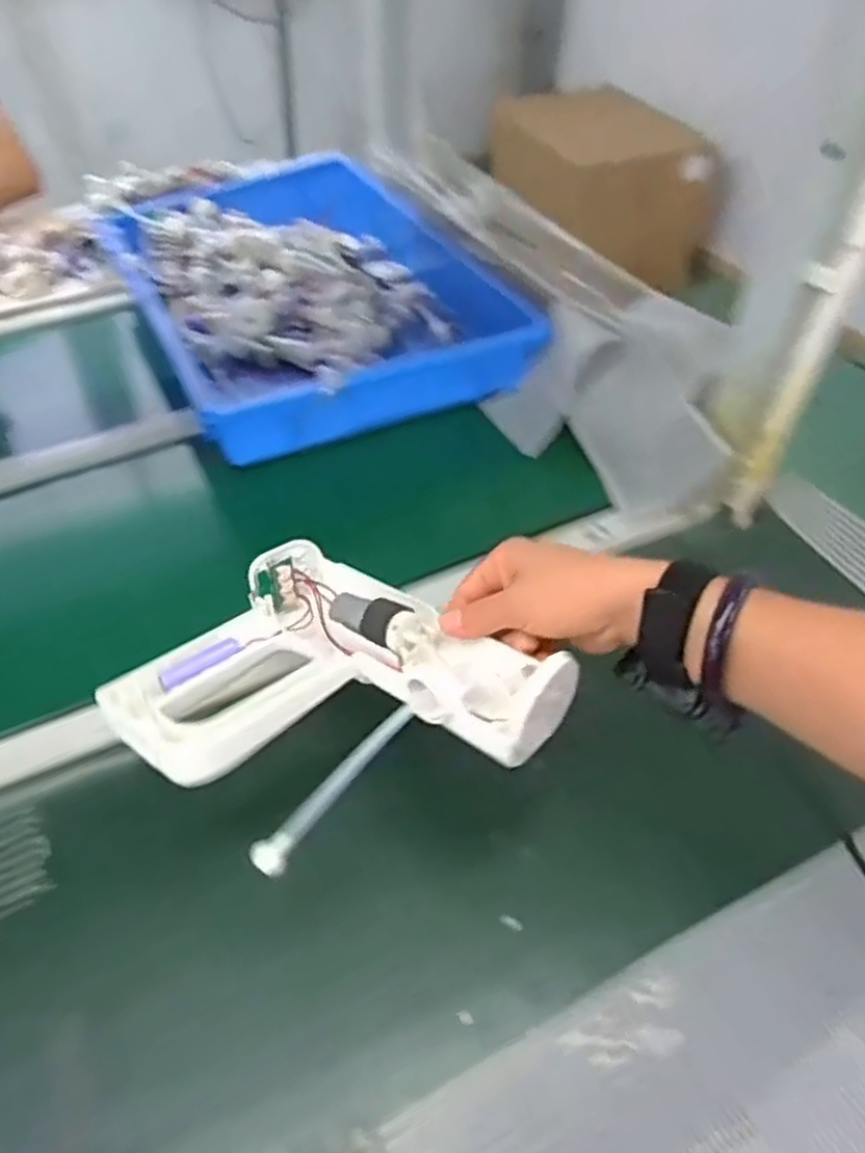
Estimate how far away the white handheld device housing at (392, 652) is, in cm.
42.6
